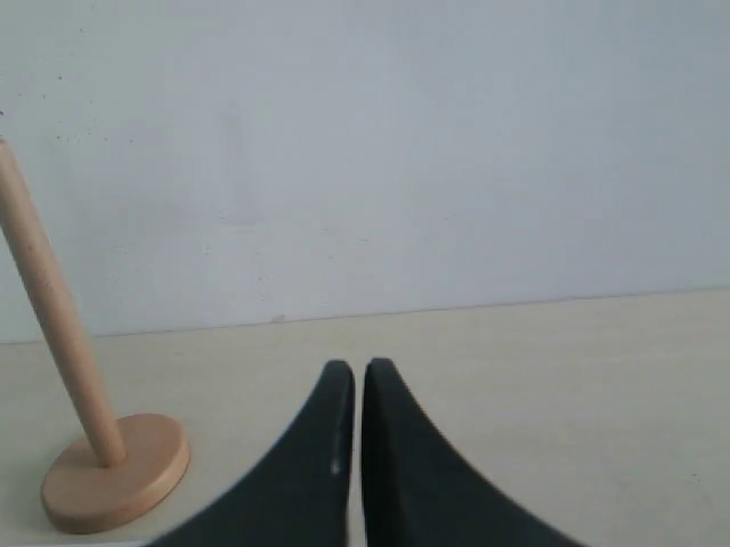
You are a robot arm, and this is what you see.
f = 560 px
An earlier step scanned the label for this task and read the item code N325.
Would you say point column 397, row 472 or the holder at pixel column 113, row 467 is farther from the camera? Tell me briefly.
The holder at pixel column 113, row 467, by depth.
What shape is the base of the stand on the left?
The base is a flat, round disc.
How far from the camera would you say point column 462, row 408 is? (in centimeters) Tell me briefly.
Around 55.3 cm.
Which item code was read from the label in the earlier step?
The item code read from the label was N325.
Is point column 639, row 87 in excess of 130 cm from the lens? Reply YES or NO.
NO
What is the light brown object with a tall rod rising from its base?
It looks like a wooden upright holder, such as a paper towel stand.
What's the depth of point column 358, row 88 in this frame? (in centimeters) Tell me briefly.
62.0 cm.
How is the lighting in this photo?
Fairly dim and even.
